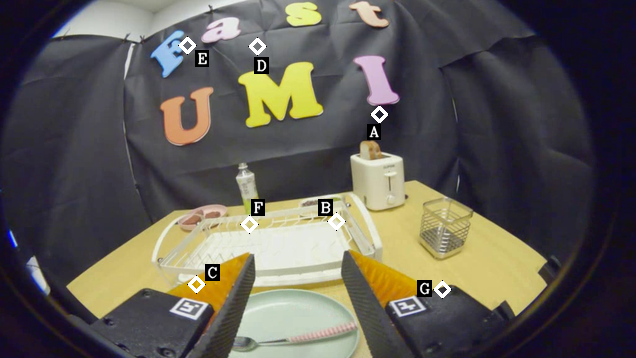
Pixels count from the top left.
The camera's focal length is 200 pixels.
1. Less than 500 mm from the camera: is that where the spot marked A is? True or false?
False
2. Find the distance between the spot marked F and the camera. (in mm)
Approximately 608 mm
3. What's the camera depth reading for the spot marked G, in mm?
Approximately 71 mm
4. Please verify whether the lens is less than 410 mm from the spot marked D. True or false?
False
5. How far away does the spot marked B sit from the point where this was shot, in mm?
Approximately 561 mm
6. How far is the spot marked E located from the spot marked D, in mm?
Approximately 428 mm
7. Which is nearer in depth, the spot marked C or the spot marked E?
The spot marked C
